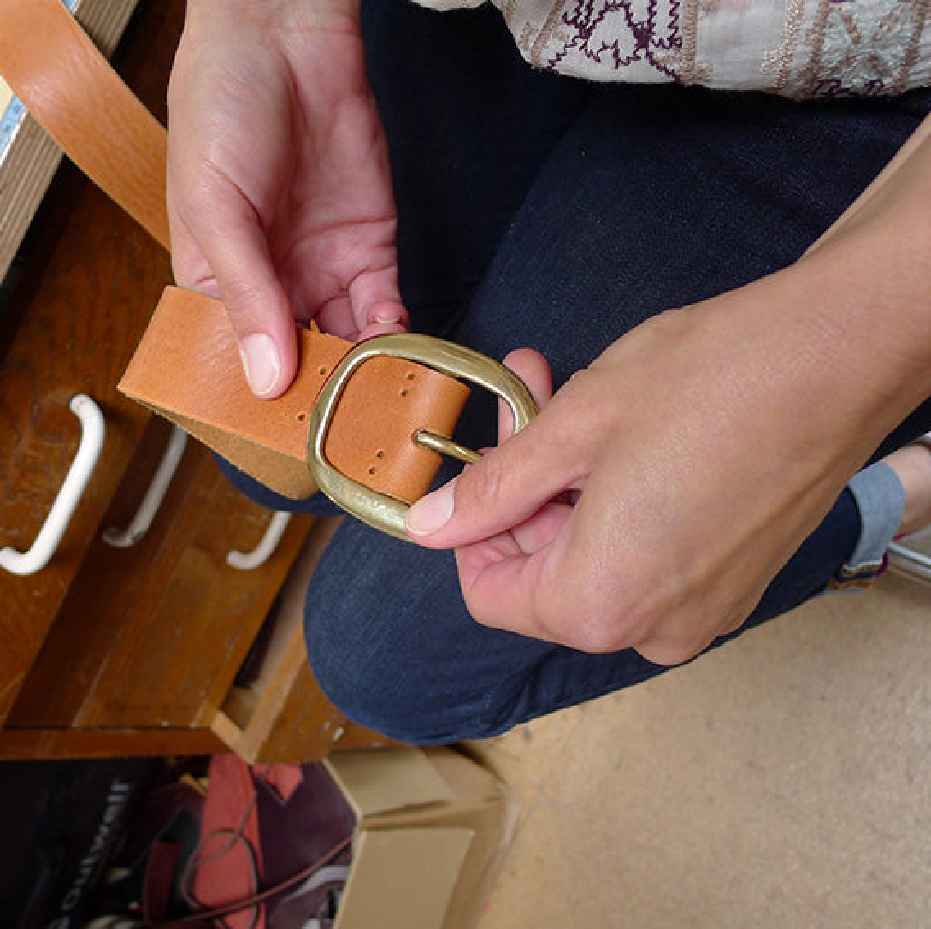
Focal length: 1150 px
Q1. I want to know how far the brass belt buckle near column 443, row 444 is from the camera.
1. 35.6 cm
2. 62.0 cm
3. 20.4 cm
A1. 1.

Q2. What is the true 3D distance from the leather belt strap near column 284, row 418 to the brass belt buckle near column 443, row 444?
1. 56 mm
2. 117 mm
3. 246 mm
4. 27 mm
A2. 1.

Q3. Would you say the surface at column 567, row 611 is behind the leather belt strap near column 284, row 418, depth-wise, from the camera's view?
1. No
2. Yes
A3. 1.

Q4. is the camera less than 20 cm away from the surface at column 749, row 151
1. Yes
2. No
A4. 2.

